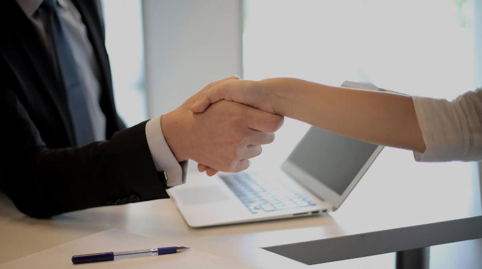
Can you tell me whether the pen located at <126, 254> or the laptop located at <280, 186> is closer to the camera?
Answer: pen
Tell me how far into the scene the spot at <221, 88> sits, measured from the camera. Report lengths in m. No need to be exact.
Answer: 1.18
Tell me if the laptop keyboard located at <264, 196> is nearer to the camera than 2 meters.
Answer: yes
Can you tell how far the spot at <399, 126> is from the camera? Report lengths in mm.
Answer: 1017
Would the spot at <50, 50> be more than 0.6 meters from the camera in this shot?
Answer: yes
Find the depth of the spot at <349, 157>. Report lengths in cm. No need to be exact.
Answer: 120
